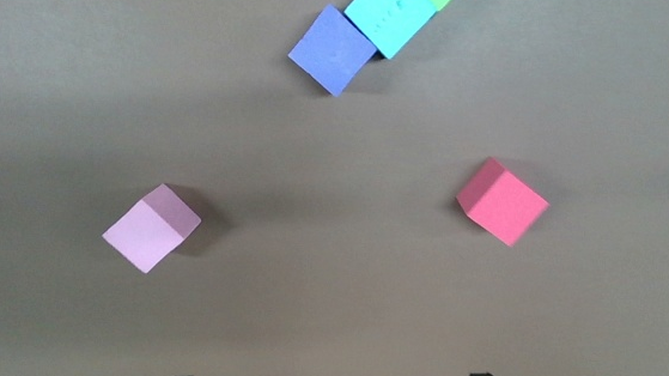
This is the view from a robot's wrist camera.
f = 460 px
(1) how far the blue block at <333, 50> from the pink block at <496, 199>
A) 11.7 cm B) 21.4 cm
Solution: B
(2) Before I do anything, I need to know how wide the blue block at <333, 50> is.
A) 3.9 cm B) 5.6 cm
Solution: B
(3) Give me the width of the pink block at <496, 199>, please.
A) 12.3 cm B) 7.8 cm
Solution: B
